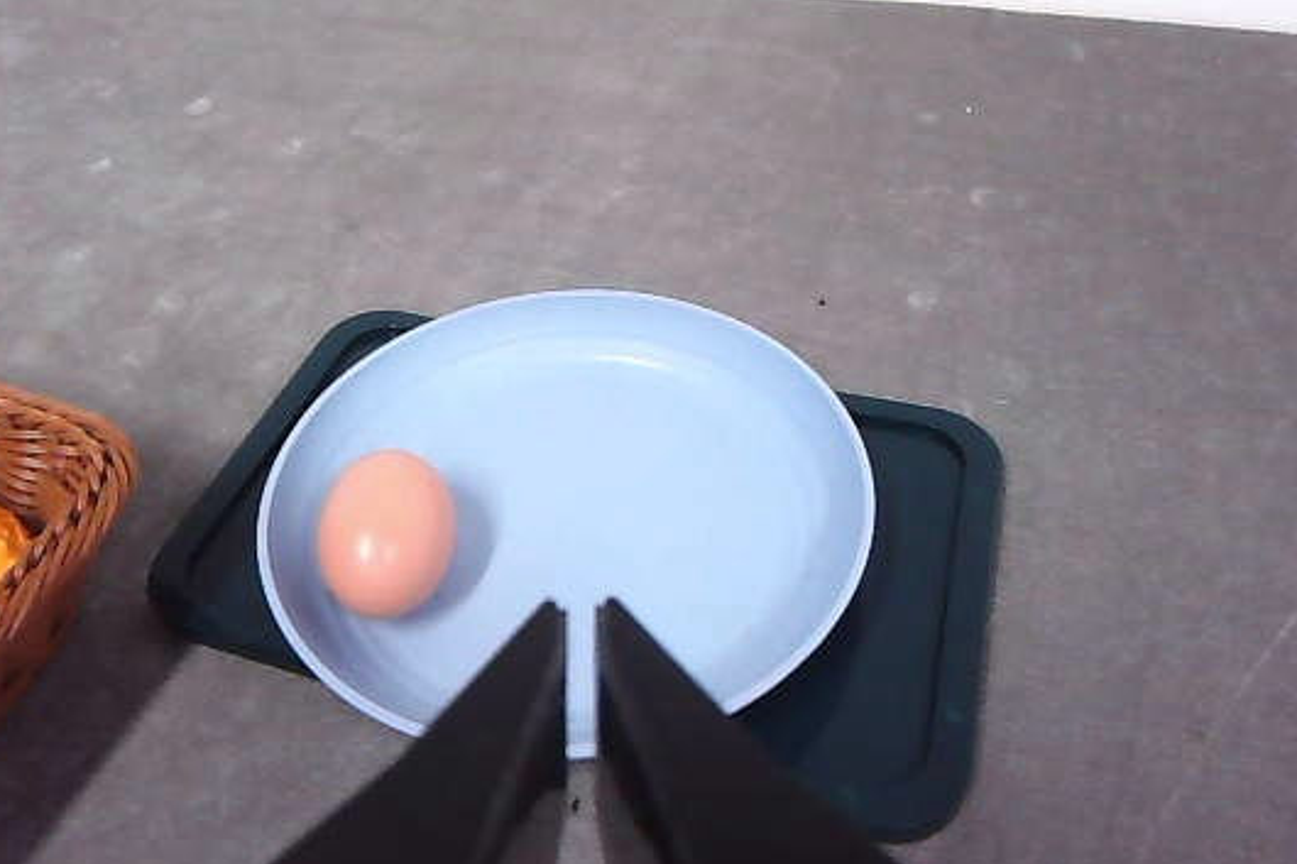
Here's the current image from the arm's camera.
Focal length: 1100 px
When you look at this photo, can you tell me which of the two, the plate or the egg, is positioned farther away from the camera that took it? Answer: The plate is farther.
